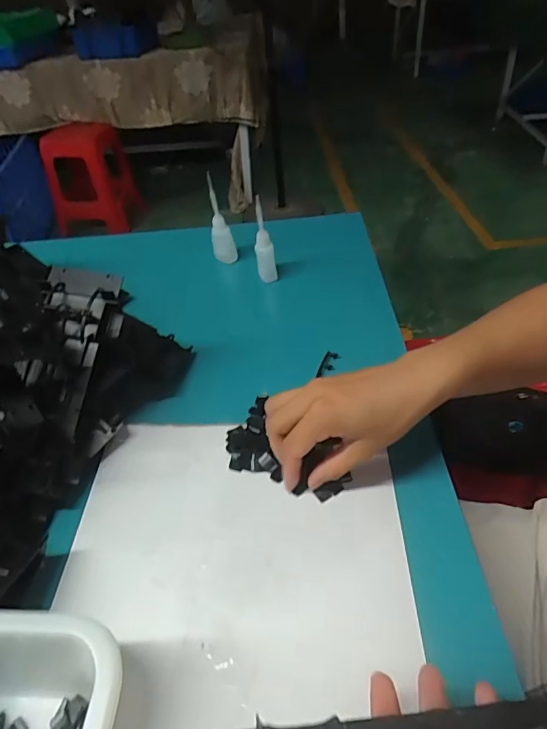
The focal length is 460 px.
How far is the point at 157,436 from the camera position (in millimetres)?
431

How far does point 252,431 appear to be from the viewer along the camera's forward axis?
0.416 metres

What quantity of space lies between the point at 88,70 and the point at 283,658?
244.5 centimetres

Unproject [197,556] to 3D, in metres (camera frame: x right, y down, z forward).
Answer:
(-0.058, 0.147, 0.350)

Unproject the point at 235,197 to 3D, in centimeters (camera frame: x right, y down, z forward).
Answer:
(-21.9, -96.5, 265.0)

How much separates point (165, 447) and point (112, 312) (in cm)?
13.1

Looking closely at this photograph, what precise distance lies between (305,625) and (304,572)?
0.035 m

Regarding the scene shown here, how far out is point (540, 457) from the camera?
0.601m

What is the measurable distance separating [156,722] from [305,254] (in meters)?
0.528

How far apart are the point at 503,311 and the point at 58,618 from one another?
1.282 feet

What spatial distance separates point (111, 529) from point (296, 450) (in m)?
0.168

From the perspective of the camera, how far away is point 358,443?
0.334 meters

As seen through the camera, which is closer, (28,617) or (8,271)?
(28,617)

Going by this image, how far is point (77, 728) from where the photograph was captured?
0.267m

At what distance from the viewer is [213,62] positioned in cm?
197.7

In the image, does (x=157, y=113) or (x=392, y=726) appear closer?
(x=392, y=726)

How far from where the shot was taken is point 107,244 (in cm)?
72.0

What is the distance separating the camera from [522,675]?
1.198 feet

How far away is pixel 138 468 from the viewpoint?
1.352ft

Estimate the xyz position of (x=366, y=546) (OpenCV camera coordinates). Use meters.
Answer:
(0.068, 0.132, 0.334)

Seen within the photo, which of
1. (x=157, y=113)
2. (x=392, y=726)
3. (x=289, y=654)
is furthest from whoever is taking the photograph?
(x=157, y=113)

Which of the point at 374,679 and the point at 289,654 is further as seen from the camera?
the point at 289,654

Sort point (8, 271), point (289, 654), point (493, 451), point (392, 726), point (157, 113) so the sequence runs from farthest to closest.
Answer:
point (157, 113) → point (493, 451) → point (8, 271) → point (289, 654) → point (392, 726)
